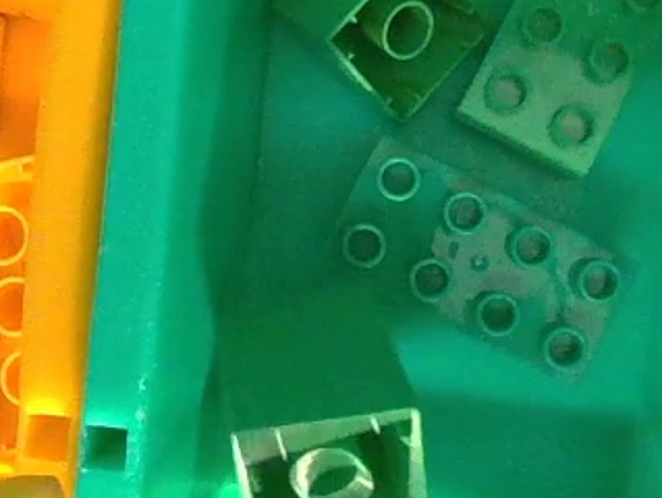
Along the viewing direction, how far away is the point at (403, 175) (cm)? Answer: 19
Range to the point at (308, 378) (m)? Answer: 0.15
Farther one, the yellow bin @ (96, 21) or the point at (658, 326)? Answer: point at (658, 326)
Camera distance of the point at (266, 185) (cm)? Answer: 20
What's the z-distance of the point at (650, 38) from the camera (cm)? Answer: 18
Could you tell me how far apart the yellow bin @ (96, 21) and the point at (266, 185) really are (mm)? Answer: 78
